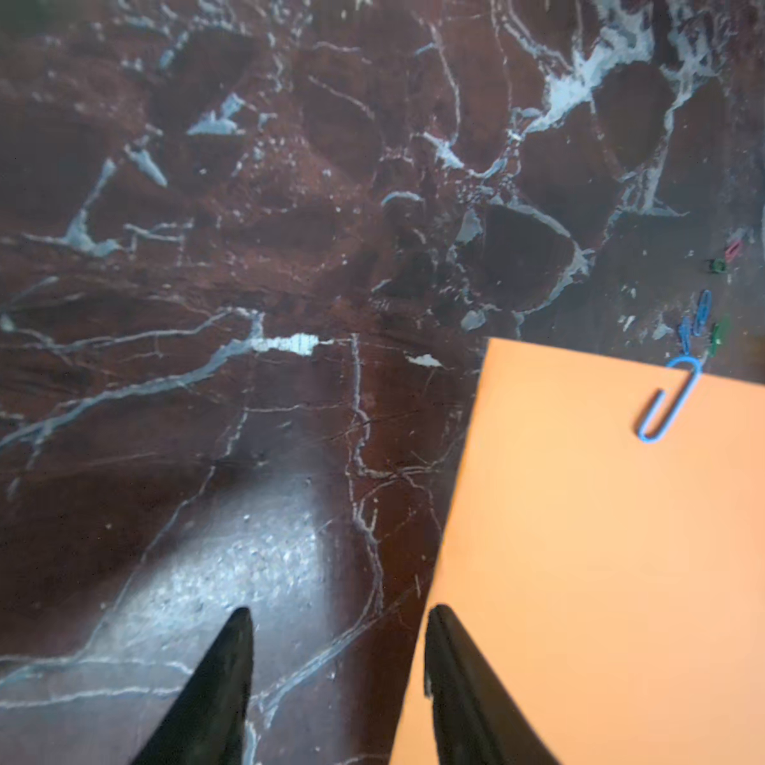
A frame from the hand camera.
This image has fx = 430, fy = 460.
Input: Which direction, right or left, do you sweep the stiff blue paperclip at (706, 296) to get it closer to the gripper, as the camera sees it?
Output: left
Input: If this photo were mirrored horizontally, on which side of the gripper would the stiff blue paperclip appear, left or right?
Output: left
